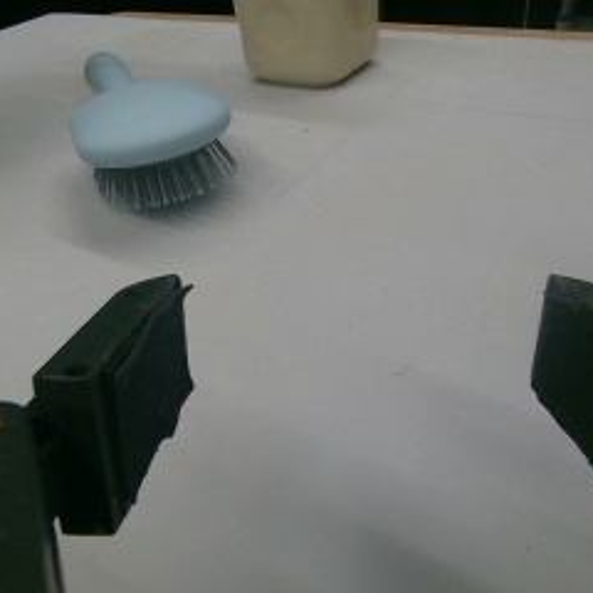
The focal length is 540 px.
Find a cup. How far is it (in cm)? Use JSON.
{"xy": [307, 38], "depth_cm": 33.9}
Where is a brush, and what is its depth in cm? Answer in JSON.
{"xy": [147, 127], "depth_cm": 21.8}
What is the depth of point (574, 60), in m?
0.365
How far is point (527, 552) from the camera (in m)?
0.122
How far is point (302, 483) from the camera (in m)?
0.140
